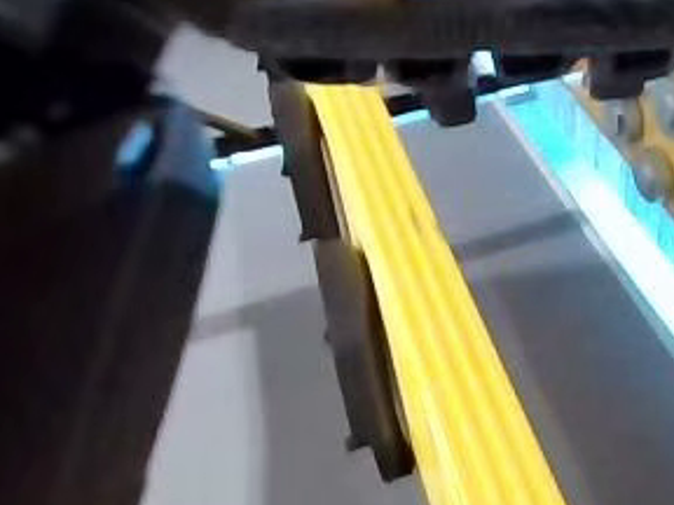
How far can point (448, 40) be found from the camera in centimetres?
8.0

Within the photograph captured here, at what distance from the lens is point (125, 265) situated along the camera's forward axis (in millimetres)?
66

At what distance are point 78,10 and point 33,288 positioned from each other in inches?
0.83

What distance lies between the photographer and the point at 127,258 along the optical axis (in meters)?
0.066

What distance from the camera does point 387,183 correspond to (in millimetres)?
508

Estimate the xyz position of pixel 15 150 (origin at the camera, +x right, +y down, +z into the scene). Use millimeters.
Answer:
(-22, -7, 50)

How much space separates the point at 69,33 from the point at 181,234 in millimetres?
24

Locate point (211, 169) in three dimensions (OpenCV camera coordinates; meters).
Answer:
(-0.014, -0.009, 0.079)

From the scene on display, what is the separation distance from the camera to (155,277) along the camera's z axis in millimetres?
71

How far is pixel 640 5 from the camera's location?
7.2 cm

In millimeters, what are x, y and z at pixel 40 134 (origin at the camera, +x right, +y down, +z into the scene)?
(-21, -8, 53)

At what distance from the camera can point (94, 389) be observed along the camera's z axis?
66 millimetres

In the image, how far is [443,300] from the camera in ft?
1.420

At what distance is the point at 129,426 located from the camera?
7.5 centimetres
